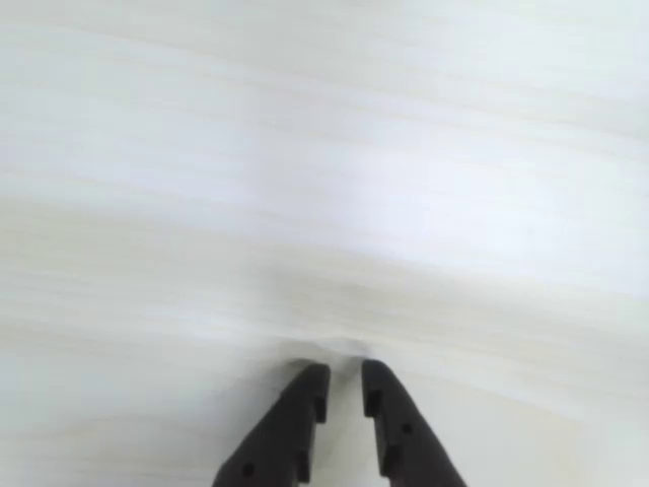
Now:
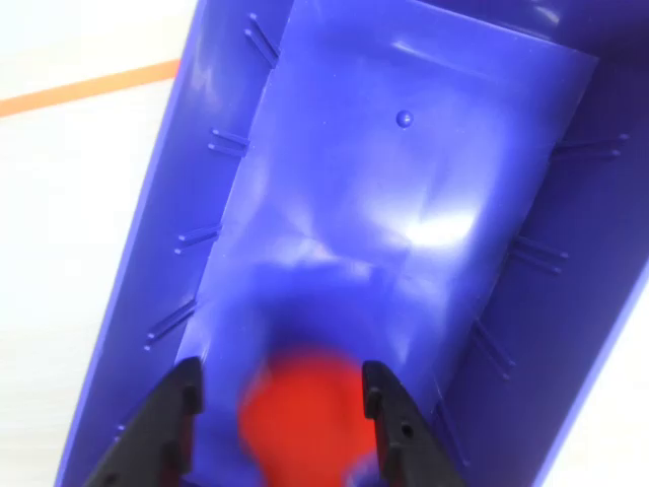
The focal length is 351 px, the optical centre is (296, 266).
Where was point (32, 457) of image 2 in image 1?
out of view
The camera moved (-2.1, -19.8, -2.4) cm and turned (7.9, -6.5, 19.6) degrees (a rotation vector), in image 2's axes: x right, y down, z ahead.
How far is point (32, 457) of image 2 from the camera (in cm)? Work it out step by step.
In image 1: out of view, so can't triangulate
Depth ≈ 17.1 cm
